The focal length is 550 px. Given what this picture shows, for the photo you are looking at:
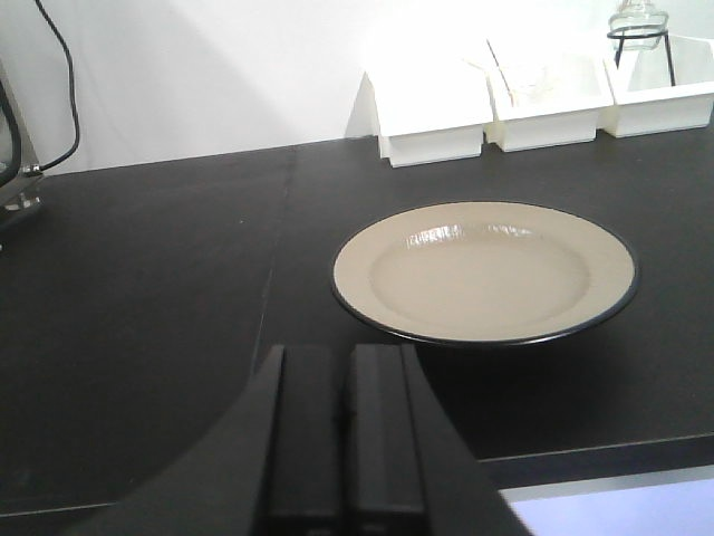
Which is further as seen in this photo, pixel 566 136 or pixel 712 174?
pixel 566 136

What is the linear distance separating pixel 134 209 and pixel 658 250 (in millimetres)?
646

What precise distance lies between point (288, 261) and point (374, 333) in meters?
0.170

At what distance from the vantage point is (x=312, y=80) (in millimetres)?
954

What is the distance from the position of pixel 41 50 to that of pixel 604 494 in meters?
0.998

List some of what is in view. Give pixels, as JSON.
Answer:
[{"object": "cable", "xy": [71, 82]}]

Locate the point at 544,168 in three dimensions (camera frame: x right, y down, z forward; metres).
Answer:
(0.261, -0.098, 0.717)

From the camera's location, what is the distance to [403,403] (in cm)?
9.4

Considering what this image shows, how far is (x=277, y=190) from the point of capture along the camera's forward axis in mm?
777

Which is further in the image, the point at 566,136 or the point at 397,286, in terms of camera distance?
the point at 566,136

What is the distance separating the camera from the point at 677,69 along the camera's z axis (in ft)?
2.677

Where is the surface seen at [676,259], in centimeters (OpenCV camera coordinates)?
(28.5, 1.4, 47.5)

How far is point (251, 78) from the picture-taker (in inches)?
37.39

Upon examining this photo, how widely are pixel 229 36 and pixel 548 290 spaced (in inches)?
28.46

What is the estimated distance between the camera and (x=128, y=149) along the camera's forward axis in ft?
3.273

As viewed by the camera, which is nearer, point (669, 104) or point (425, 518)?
point (425, 518)

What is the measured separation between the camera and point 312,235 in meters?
0.622

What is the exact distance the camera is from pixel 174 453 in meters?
0.345
